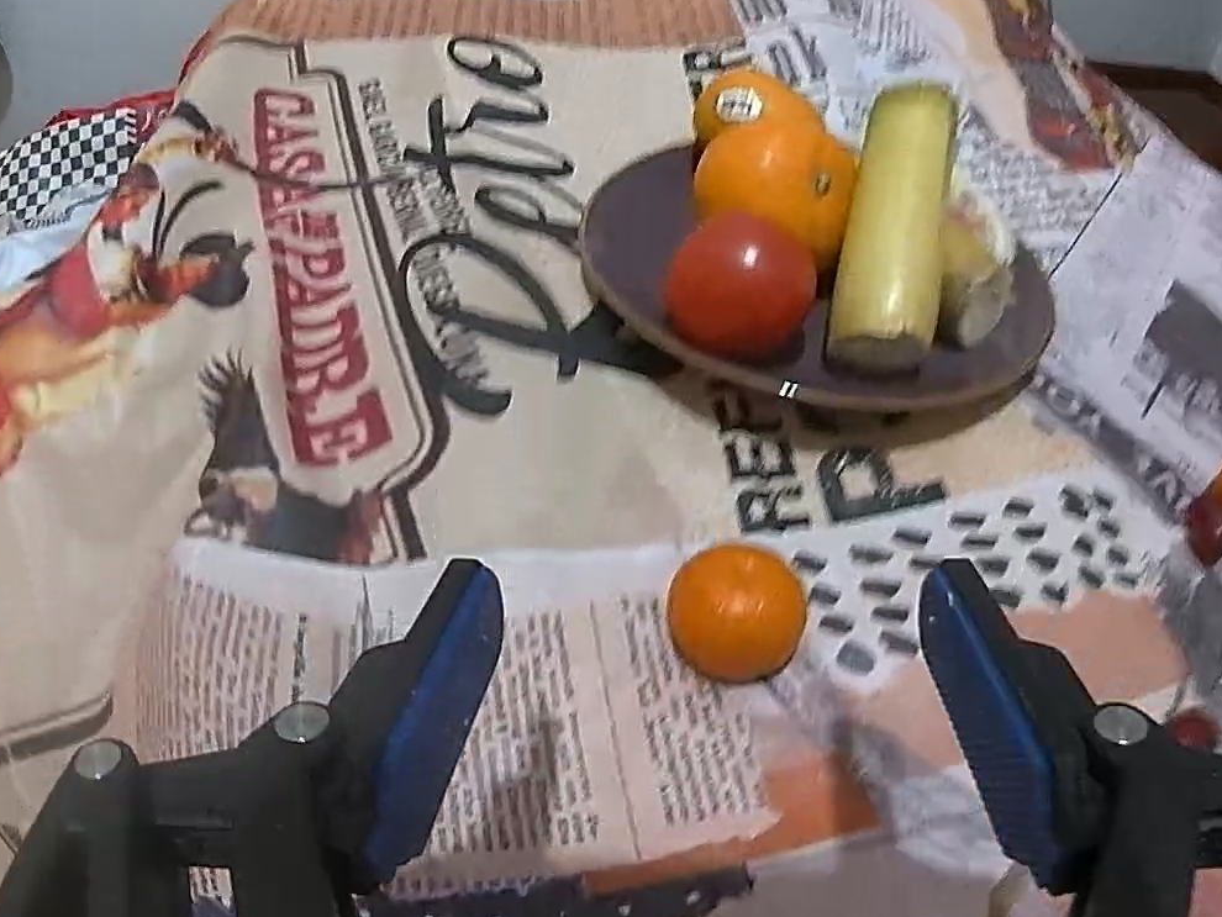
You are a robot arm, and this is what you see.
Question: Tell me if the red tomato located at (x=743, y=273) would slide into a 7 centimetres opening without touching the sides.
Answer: Yes.

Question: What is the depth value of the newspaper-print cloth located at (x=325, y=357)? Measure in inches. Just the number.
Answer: 10.2

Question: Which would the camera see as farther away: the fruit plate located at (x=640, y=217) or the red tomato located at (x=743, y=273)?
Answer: fruit plate

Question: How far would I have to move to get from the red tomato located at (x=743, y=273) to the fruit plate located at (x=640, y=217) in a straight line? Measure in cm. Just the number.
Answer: 9.4

